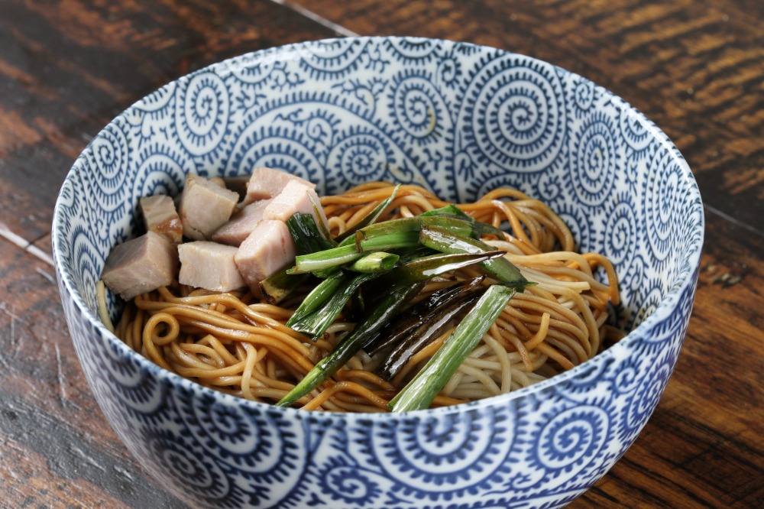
- est. distance the bowl rim @ (349, 416) to the scallion stalk @ (453, 351) (mm): 58
- sensor-to-bowl rim distance (mm): 281
- the bowl rim longest dimension (mm): 145
